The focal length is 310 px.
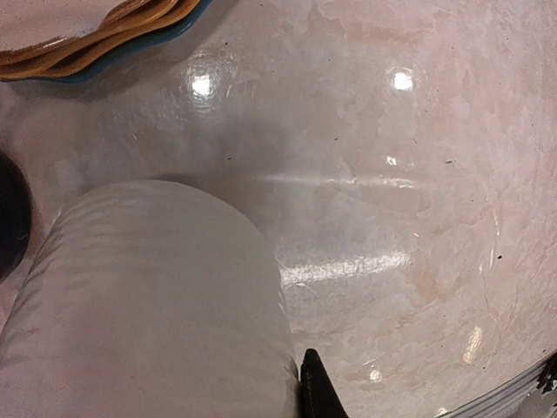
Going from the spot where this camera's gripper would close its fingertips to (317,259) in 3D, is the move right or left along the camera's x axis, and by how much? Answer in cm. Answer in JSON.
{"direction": "right", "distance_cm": 2.1}

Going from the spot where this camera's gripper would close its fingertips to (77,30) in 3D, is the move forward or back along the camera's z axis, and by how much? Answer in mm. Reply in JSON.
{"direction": "back", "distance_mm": 24}

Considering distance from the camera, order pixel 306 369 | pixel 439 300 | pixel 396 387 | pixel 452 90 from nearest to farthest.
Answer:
pixel 306 369
pixel 452 90
pixel 439 300
pixel 396 387

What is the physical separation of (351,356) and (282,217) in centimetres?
12.6

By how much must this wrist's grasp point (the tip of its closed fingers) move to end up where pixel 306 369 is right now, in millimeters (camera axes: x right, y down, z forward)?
(6, -6, -17)

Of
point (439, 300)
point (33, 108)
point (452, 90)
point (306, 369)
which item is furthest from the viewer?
point (439, 300)

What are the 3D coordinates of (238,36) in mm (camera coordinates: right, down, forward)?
(-21, -88, 139)

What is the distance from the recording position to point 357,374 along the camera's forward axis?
0.218m

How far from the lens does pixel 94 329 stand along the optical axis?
2.37 inches

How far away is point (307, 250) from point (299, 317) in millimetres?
48

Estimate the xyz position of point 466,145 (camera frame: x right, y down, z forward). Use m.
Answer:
(0.127, -0.043, 0.178)

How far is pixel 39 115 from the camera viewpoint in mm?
129

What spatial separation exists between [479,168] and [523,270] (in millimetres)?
136

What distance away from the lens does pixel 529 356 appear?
0.291m

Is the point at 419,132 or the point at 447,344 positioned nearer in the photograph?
the point at 419,132

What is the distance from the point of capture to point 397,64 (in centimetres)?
15.6

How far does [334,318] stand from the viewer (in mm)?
196

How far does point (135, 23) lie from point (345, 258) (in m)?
0.164

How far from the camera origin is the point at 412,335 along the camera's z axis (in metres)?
0.217

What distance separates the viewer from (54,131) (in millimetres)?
133

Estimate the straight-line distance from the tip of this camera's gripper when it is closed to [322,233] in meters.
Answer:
0.093

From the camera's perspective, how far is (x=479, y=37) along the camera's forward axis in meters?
0.158

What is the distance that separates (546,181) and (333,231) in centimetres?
21.5

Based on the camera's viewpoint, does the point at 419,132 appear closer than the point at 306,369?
No

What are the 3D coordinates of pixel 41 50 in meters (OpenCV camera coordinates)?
(-0.077, -0.051, 0.069)

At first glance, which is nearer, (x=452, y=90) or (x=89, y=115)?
(x=89, y=115)

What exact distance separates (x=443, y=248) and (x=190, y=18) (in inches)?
8.20
